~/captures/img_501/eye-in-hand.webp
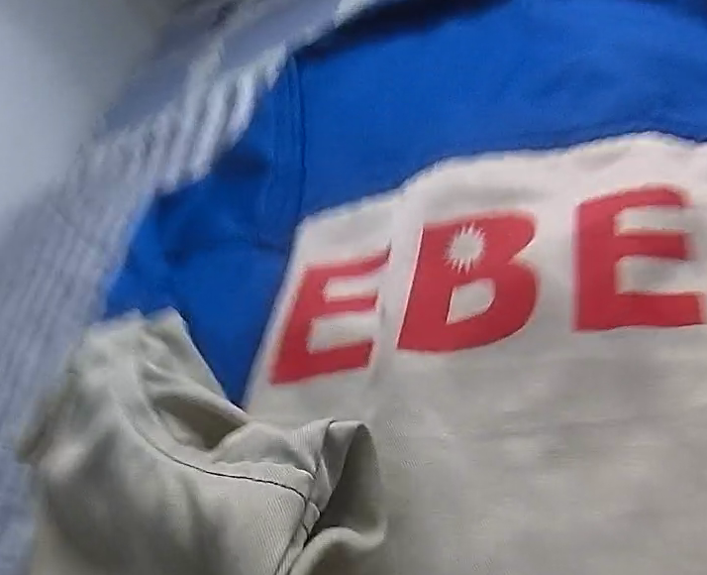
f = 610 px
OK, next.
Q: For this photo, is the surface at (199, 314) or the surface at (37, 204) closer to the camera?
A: the surface at (199, 314)
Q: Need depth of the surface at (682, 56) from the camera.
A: 22.5 centimeters
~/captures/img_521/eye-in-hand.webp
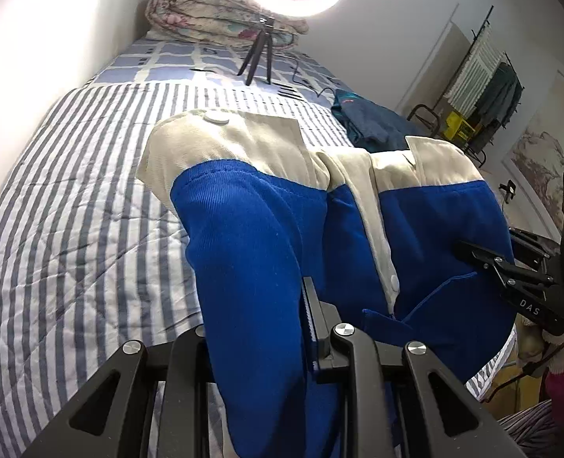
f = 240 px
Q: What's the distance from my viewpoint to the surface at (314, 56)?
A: 146.5 centimeters
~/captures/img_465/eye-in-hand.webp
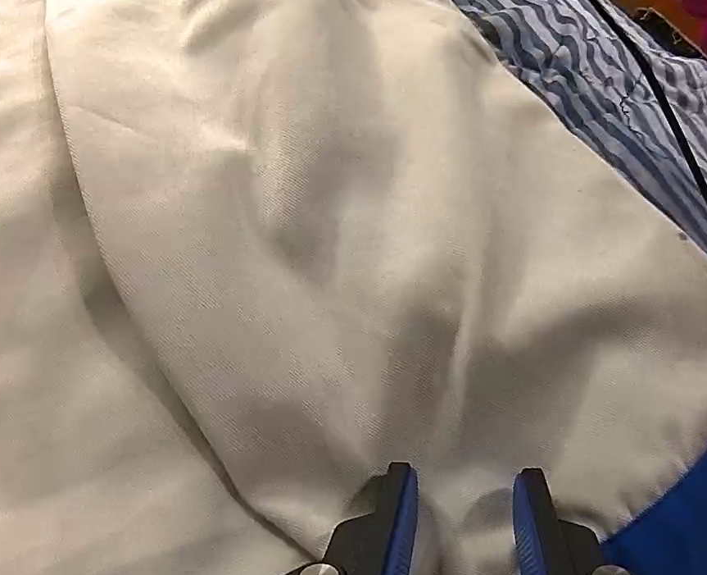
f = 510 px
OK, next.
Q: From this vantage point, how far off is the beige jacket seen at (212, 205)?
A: 12.5 centimeters
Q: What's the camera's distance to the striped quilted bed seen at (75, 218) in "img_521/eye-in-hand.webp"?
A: 19.4 centimeters
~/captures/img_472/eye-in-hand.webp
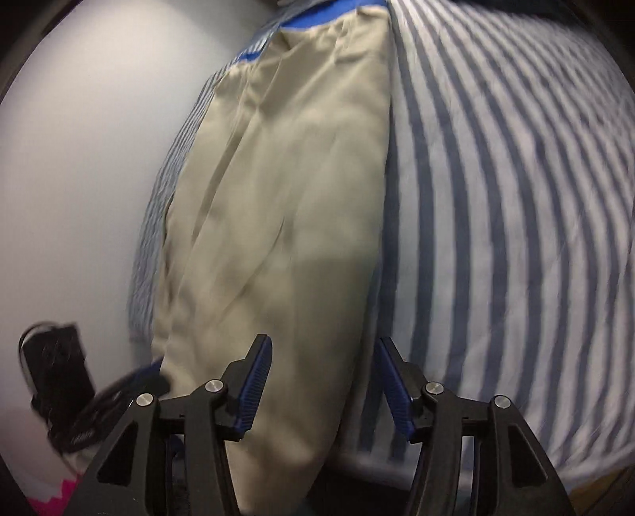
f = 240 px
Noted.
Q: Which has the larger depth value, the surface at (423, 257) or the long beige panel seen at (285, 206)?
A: the long beige panel seen at (285, 206)
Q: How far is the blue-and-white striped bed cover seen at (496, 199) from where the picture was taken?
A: 10.3 centimeters
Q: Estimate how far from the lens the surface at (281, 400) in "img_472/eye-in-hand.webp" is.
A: 12.9 centimeters
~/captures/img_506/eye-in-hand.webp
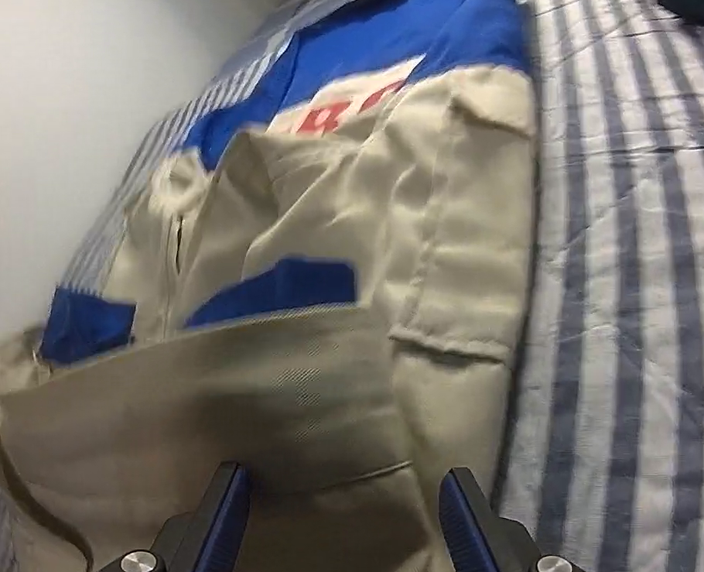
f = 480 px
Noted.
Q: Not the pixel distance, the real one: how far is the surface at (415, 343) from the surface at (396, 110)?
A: 14.0 centimeters
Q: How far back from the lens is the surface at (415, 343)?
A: 17.0 centimeters
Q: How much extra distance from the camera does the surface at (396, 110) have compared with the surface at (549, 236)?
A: 6.8 centimeters
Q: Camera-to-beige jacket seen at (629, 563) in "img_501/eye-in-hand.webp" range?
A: 12.8 centimeters
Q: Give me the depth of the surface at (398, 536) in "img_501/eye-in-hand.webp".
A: 15.7 centimeters
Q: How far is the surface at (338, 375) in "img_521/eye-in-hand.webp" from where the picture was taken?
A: 6.6 centimeters
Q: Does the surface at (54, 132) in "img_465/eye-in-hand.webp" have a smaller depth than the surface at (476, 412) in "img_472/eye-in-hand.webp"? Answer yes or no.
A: no
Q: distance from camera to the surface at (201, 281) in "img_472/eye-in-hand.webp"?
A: 18.1 centimeters
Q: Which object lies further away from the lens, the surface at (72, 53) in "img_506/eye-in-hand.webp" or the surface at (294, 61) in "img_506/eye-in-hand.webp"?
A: the surface at (72, 53) in "img_506/eye-in-hand.webp"
